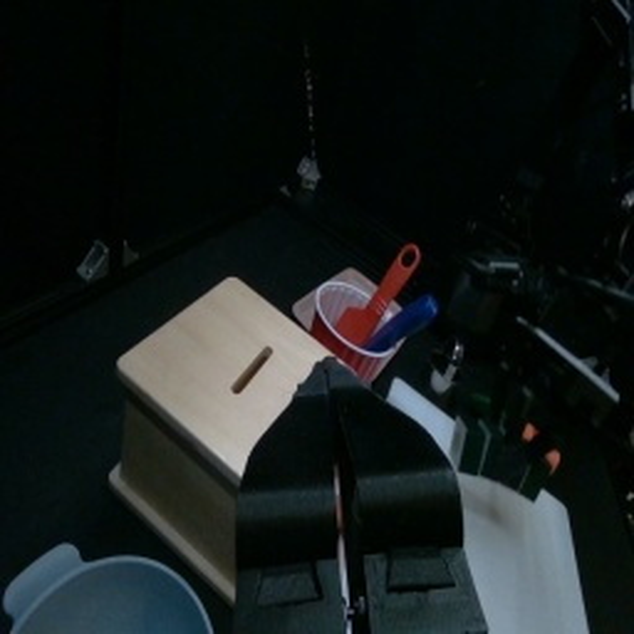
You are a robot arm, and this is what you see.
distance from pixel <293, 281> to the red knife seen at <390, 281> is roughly eight inches
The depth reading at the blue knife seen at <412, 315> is fourteen inches.
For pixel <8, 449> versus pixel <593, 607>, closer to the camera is pixel <8, 449>.
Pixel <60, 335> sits fifteen inches from the camera.
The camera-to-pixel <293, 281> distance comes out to twenty-four inches.
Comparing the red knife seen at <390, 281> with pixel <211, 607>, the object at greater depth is the red knife seen at <390, 281>.
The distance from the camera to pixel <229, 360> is twelve inches.
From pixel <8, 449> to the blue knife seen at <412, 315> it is thirteen inches.
